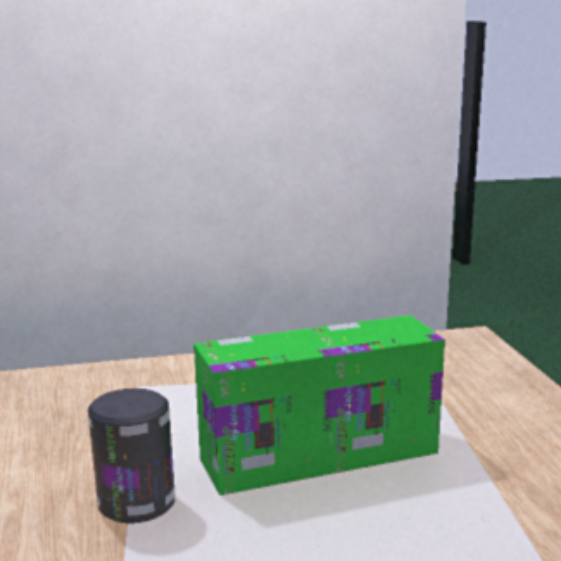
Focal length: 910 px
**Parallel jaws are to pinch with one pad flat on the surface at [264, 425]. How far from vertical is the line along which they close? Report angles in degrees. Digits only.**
90

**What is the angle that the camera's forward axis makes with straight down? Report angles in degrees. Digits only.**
72

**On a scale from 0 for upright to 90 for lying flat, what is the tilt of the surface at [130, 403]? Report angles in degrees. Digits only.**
90

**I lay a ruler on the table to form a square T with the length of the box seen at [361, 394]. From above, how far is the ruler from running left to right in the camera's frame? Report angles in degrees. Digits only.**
72

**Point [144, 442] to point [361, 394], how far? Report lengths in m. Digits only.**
0.226

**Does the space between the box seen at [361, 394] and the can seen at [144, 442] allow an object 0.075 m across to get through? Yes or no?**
No.

